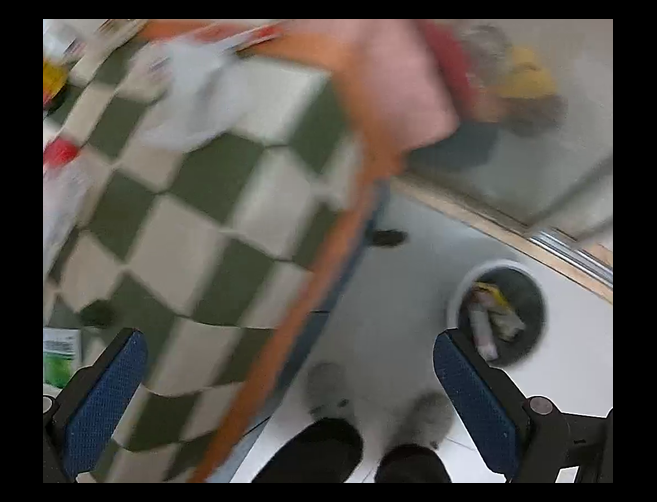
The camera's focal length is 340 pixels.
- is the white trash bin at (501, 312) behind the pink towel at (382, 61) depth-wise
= yes
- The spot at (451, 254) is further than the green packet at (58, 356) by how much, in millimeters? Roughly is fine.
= 691
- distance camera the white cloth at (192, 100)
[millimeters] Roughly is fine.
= 280
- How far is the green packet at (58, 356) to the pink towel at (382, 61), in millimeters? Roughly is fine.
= 461
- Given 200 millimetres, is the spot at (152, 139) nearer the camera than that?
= no
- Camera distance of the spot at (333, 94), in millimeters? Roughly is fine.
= 269
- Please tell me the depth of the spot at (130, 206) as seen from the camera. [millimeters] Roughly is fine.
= 278
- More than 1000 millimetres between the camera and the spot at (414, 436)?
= no
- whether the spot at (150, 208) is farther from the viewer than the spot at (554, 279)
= no
